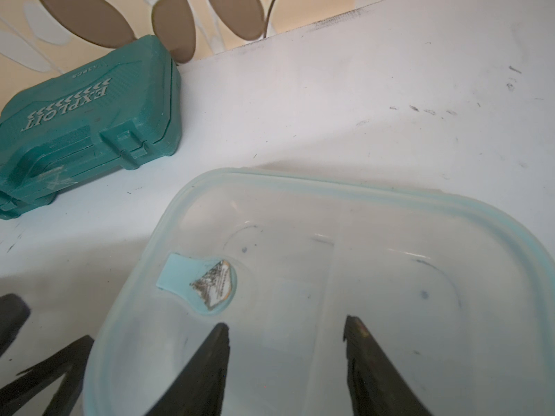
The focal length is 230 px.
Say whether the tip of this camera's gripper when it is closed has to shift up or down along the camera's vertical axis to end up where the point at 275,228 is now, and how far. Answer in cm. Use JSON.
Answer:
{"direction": "up", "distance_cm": 3.3}

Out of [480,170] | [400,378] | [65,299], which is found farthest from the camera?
[65,299]

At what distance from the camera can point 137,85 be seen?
0.906ft

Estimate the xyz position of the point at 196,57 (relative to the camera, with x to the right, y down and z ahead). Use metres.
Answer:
(-0.139, -0.243, 0.400)

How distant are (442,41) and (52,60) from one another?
0.596 metres

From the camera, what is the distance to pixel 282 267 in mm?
186

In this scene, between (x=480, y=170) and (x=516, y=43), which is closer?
(x=480, y=170)

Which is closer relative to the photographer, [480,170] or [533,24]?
[480,170]

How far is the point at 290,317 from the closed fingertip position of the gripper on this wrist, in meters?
0.075

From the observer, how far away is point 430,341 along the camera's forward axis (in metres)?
0.142

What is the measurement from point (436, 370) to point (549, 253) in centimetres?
10.4

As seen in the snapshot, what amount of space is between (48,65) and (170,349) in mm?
509

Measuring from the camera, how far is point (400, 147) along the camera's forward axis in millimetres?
213

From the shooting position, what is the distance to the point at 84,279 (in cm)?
22.6

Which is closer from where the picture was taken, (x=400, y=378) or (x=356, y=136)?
(x=400, y=378)

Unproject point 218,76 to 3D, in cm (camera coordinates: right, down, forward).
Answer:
(-9.1, -18.9, 35.6)

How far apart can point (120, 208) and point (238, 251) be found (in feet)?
0.515

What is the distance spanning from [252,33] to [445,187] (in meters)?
0.370

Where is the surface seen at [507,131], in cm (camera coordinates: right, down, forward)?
(19.9, -6.2, 19.5)

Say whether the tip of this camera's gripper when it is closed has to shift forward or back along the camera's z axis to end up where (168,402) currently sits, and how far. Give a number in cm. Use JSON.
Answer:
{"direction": "back", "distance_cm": 3.4}

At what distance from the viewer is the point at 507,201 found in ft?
0.552

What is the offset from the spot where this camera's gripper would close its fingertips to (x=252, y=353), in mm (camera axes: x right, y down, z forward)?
(-20, 44, 66)

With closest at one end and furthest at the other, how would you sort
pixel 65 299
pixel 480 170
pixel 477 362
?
pixel 477 362, pixel 480 170, pixel 65 299

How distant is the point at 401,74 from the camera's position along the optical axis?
261 millimetres

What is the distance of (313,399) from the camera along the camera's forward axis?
0.142 m

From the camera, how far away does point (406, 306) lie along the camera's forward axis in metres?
0.153

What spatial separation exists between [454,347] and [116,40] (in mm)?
547
